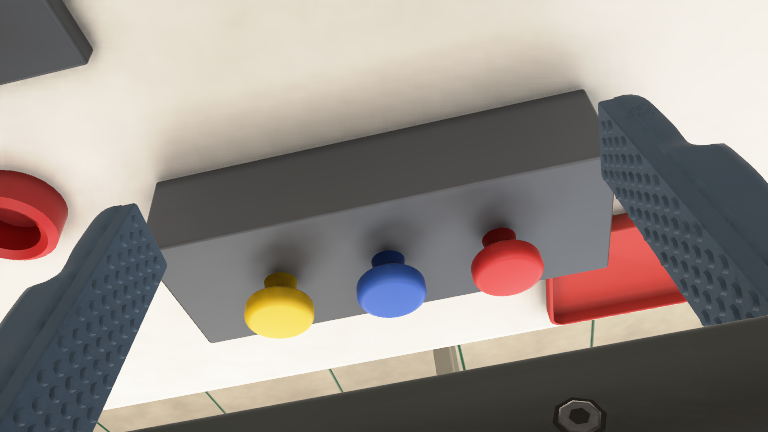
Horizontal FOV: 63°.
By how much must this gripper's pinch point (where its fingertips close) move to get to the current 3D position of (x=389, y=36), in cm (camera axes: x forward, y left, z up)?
(14.6, -0.6, 7.9)

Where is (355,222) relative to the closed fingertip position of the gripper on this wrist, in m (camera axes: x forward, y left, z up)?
(0.160, 0.010, -0.010)

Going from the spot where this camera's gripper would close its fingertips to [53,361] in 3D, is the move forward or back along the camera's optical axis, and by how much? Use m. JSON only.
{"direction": "back", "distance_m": 0.042}

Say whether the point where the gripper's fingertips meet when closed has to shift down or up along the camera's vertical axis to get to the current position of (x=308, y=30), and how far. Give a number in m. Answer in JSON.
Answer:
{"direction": "up", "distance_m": 0.080}

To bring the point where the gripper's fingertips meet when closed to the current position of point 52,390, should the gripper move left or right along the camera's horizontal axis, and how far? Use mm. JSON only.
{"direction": "left", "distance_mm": 53}

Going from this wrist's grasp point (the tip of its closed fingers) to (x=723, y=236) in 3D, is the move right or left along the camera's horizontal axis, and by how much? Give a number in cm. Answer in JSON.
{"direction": "right", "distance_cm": 5.5}

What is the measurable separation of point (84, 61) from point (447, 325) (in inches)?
12.29

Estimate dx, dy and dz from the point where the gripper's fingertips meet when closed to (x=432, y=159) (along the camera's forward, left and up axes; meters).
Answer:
(0.164, -0.028, 0.022)

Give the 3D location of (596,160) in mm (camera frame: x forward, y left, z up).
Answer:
(296, -100, 26)

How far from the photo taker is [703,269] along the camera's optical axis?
101 millimetres

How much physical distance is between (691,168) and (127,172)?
30.7 cm

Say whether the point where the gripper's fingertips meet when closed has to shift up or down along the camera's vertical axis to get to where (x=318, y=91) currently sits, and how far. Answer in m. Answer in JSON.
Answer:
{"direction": "up", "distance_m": 0.056}

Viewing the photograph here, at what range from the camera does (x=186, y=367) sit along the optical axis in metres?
0.49

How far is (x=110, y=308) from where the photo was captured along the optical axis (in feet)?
0.43

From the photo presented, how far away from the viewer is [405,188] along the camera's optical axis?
1.006 feet

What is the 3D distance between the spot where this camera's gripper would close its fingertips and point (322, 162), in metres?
0.18

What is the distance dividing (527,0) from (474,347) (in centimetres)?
169.5

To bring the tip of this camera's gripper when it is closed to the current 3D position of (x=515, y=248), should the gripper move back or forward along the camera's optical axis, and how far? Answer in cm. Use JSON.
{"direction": "forward", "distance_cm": 15.1}

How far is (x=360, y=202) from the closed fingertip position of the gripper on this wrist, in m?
0.15

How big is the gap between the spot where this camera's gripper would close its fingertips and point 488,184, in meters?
0.16
